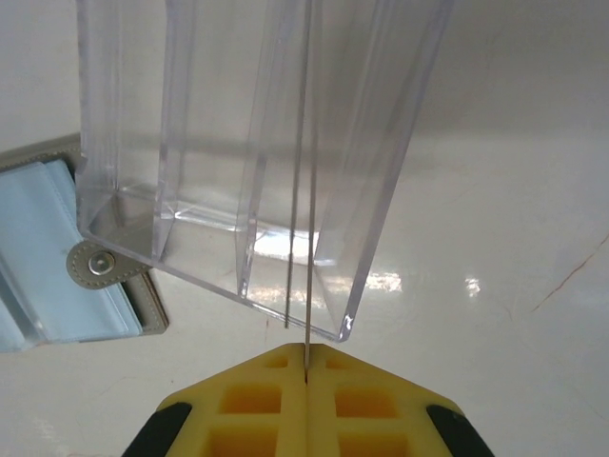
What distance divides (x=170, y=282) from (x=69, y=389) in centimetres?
12.0

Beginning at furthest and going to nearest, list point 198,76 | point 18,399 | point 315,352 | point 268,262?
1. point 18,399
2. point 268,262
3. point 198,76
4. point 315,352

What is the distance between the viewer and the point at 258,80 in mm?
146

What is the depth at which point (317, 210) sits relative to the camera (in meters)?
0.16

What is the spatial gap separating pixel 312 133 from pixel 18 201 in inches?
5.66

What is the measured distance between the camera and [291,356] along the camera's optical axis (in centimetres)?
8.2

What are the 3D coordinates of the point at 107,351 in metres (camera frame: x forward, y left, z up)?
(0.216, 0.114, -0.072)

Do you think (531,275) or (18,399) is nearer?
(531,275)

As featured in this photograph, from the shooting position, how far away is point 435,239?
157 millimetres

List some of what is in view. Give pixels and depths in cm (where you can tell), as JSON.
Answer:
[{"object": "thin sheet", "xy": [310, 238], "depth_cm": 16.3}, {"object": "clear plastic box", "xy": [238, 143]}]

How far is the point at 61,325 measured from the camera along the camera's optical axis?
20.1 centimetres

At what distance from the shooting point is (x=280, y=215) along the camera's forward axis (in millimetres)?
165

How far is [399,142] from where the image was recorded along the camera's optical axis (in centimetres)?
14.5

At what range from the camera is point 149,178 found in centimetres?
17.0

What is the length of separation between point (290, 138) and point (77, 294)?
137 mm

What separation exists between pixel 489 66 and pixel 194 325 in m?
0.18

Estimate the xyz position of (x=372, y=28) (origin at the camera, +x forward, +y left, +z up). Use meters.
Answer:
(0.132, -0.025, 0.071)
